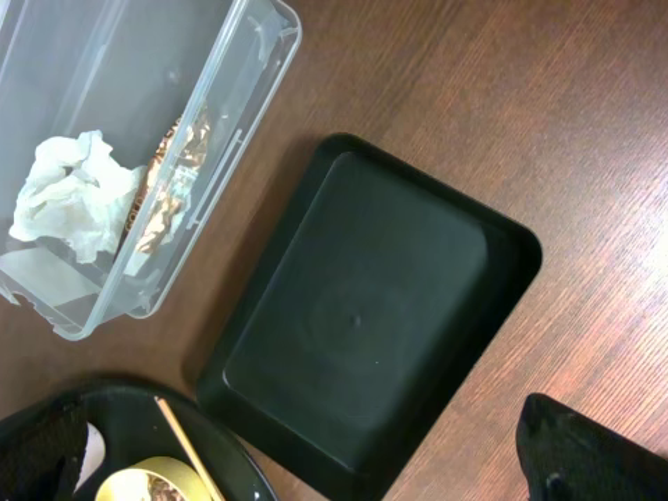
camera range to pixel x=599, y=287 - 35.7 cm.
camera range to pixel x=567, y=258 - 35.9 cm.
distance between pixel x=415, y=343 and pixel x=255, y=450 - 18.7 cm.
